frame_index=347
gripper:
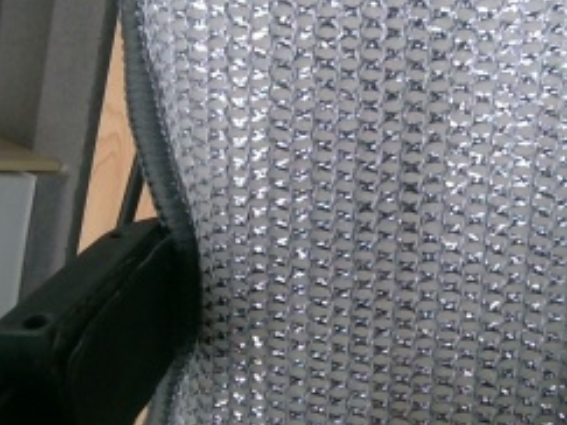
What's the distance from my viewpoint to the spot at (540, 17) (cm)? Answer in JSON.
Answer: {"answer_cm": 6.8}
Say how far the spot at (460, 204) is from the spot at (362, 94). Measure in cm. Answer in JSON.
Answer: {"answer_cm": 2.2}
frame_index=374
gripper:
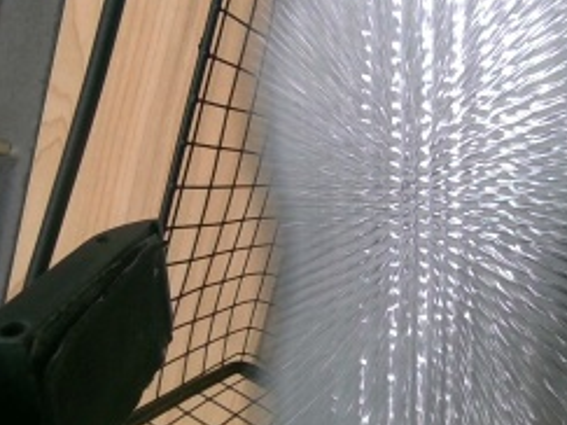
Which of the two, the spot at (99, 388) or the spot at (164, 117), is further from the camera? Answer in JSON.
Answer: {"answer": "spot at (164, 117)"}
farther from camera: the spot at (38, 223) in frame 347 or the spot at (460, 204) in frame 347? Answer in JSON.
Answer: {"answer": "spot at (38, 223) in frame 347"}
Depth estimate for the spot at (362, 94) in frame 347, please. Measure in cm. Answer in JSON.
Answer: {"answer_cm": 7.3}
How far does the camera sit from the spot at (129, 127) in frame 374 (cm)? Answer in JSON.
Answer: {"answer_cm": 27.3}
